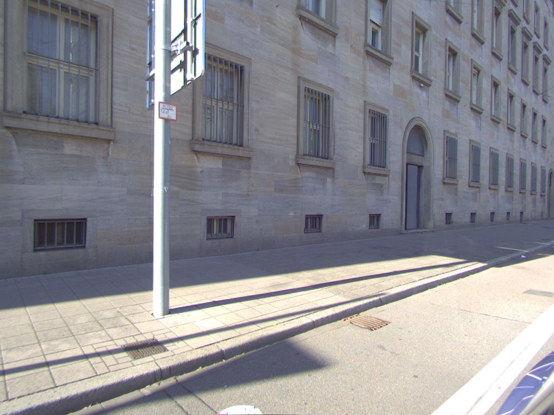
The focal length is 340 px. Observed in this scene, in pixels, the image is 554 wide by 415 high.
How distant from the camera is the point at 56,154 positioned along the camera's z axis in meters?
5.76

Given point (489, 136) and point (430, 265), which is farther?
point (489, 136)

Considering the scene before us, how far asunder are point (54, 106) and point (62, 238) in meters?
2.29

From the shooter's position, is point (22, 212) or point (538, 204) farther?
point (538, 204)

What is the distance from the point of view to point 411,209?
590 inches

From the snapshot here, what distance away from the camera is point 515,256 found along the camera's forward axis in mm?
10206

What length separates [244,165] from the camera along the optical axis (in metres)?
8.54

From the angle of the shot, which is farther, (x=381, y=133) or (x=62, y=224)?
(x=381, y=133)

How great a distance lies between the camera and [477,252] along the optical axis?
10.1m

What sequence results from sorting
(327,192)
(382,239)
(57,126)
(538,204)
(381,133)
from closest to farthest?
1. (57,126)
2. (327,192)
3. (382,239)
4. (381,133)
5. (538,204)

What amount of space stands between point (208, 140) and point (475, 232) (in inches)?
515

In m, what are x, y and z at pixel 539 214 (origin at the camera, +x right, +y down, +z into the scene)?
(21.55, 0.57, 29.29)

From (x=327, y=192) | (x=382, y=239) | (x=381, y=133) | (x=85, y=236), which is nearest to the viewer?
(x=85, y=236)

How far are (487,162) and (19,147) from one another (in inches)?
877

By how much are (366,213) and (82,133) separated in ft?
30.4

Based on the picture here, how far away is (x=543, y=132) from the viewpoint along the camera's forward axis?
98.0 ft

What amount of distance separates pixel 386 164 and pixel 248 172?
6.49 meters

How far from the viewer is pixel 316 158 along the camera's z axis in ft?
33.6

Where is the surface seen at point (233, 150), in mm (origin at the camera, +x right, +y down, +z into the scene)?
(-1043, -1320, 8183)

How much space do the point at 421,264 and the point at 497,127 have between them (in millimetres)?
18216

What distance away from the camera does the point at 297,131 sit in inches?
387

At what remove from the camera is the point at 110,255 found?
21.0ft

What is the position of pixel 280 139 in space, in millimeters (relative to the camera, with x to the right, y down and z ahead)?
(93, -1794, 9367)
